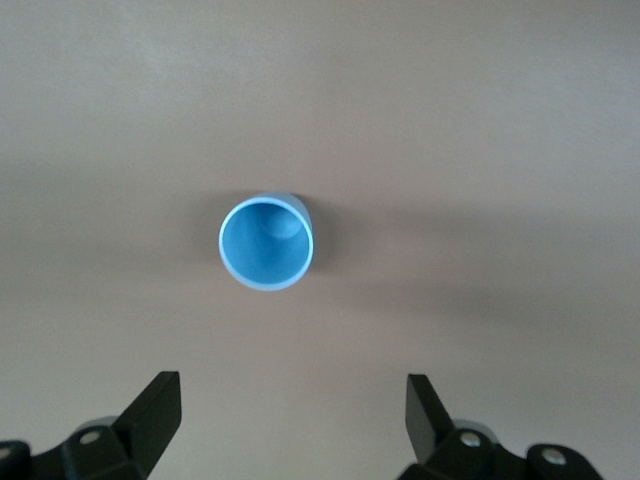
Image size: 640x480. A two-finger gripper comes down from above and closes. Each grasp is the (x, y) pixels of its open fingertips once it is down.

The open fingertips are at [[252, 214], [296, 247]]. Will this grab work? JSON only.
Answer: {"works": false, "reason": "too_narrow"}

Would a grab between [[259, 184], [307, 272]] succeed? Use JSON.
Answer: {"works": true}

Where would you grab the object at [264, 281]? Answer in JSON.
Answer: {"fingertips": [[225, 212], [314, 261]]}

